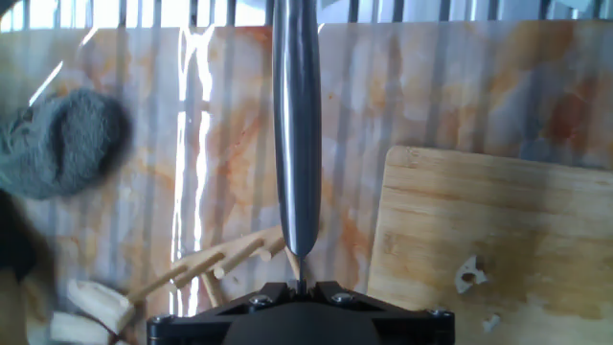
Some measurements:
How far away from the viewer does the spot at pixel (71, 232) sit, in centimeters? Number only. 41.1
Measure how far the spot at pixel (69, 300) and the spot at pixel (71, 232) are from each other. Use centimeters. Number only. 6.7
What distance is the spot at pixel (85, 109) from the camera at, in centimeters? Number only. 36.5
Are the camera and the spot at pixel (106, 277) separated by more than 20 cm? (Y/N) Y.
